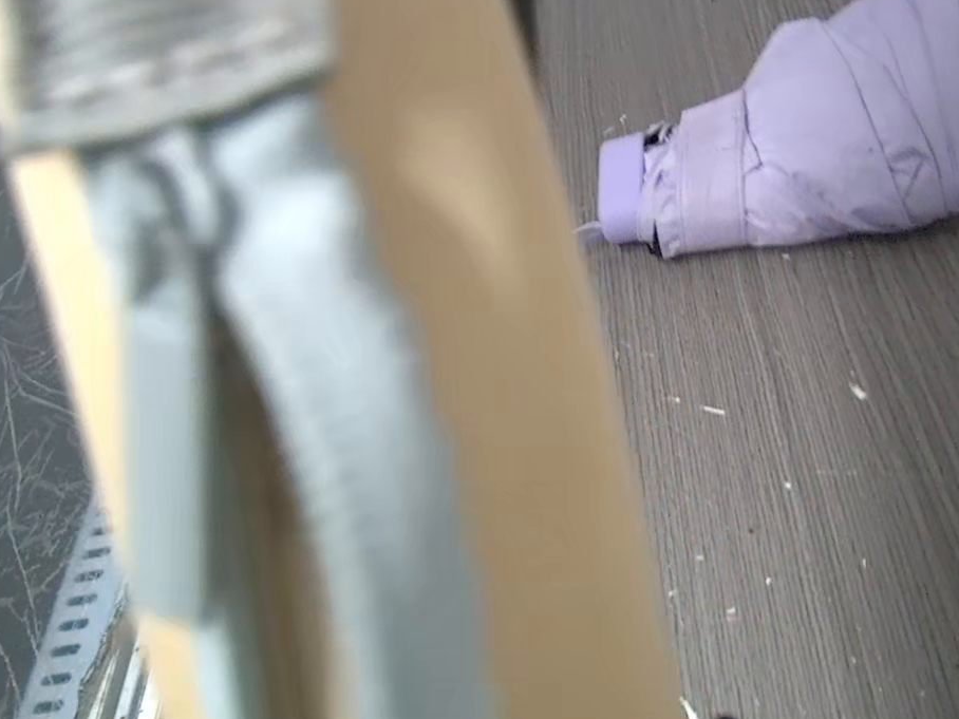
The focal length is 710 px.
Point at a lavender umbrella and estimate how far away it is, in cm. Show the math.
Location: (821, 143)
Endpoints: (792, 20), (820, 242)
Apparent size = √((820 - 792)² + (242 - 20)²) = 224 px
Actual size ≈ 10.2 cm
Depth = focal length · actual size / apparent size = 710 · 10.2 / 224 = 32.3 cm
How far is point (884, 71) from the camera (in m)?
0.300
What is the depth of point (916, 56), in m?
0.297
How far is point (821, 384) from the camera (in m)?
0.295
